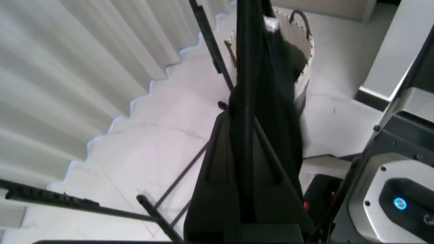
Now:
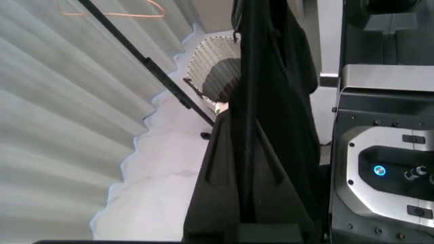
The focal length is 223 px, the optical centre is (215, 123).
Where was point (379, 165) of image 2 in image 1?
[401, 198]
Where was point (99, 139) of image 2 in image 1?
[119, 71]
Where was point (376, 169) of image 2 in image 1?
[396, 201]
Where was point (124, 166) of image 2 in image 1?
[134, 104]
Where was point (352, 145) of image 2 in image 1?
[384, 169]
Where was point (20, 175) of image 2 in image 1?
[39, 77]
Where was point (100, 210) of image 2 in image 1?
[100, 135]
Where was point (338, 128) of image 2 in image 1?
[374, 147]
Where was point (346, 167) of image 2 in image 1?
[368, 188]
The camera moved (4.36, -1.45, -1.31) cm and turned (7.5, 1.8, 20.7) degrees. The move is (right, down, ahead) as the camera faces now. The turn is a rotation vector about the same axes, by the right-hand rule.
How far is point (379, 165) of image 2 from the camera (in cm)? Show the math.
In image 1: (401, 198)
Lens distortion: small
Corrected for the turn = (401, 198) rotated by (-7.5, -1.8, -20.7) degrees = (415, 157)
Shift in x = 415 - 379 = 36 px
Pixels from centre = 415 - 215 = 200 px
Depth = (focal length · move right - pixels from centre · move ahead) / shift = (223 · 4.36 - 200 · (-1.31)) / 36 = (972.28 - (-262)) / 36 = 1234.28 / 36 = 34.3 cm
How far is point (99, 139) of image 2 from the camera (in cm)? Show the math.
In image 1: (119, 71)
Lens distortion: small
Corrected for the turn = (119, 71) rotated by (-7.5, -1.8, -20.7) degrees = (105, 138)
Shift in x = 105 - 99 = 6 px, too small to triangulate
Depth ≈ 137.5 cm
